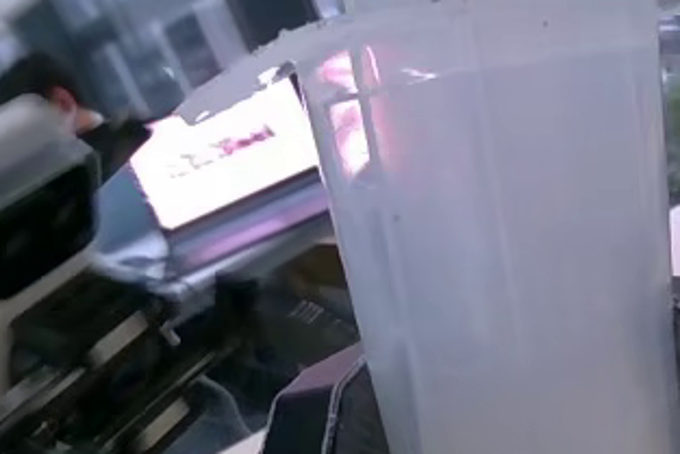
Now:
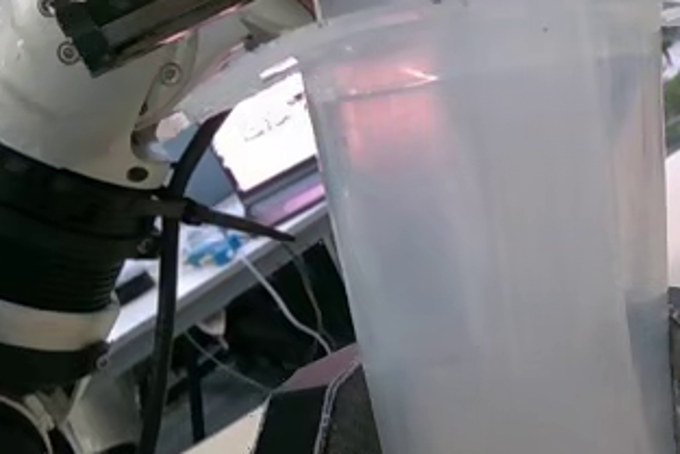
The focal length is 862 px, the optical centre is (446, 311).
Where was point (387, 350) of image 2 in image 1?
moved
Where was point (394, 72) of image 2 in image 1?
moved
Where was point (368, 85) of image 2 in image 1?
moved
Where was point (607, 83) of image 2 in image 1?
moved
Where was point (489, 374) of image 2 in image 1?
moved
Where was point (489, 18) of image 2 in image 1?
moved
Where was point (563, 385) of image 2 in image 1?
moved
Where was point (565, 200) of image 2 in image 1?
moved
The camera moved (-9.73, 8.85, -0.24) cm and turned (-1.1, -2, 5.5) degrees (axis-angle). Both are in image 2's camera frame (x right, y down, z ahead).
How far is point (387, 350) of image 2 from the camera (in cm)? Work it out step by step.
In image 1: it moved, so can't triangulate
Depth by eye ~ 8.5 cm
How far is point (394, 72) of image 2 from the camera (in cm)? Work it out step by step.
In image 1: it moved, so can't triangulate
Depth by eye ~ 7.7 cm
